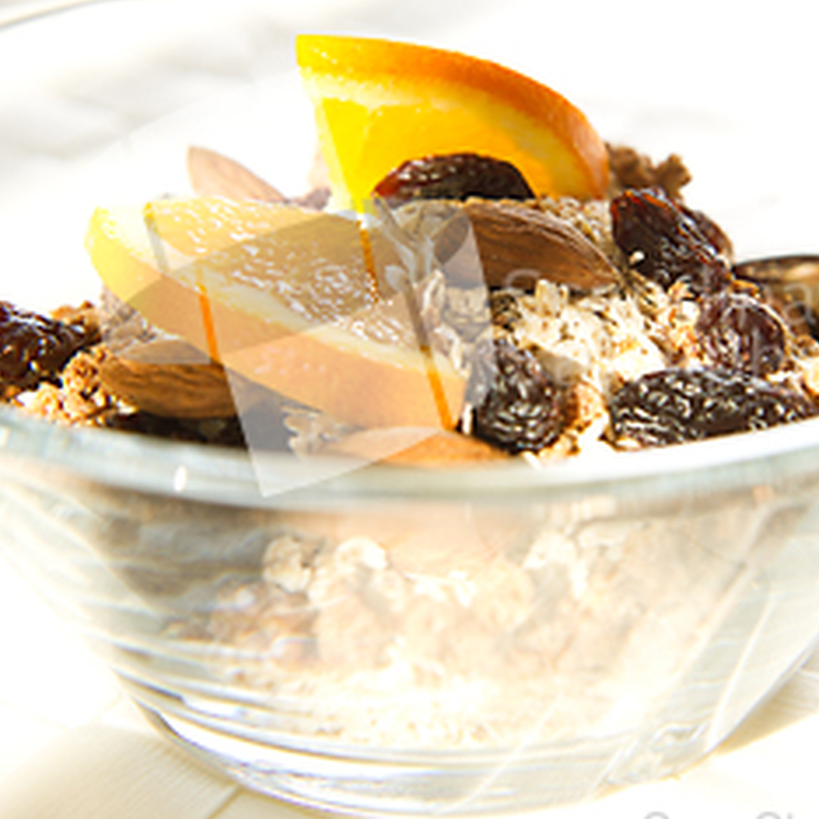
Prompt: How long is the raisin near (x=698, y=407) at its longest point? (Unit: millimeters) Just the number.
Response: 21

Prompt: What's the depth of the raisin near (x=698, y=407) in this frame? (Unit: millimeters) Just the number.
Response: 242

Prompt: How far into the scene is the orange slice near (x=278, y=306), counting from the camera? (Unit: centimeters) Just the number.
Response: 24.5

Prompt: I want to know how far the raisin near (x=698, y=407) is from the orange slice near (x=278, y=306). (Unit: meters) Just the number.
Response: 0.046

